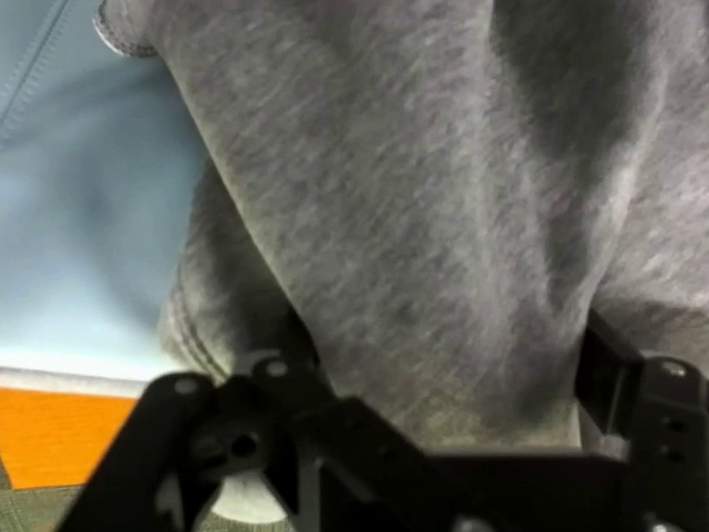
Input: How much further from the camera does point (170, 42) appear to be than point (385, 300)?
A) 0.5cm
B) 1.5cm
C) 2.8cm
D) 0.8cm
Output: C
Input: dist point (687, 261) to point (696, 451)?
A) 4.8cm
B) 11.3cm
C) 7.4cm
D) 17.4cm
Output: C
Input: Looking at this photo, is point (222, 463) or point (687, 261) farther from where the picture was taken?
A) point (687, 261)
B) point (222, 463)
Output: A
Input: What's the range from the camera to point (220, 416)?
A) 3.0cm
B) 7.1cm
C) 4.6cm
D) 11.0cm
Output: D
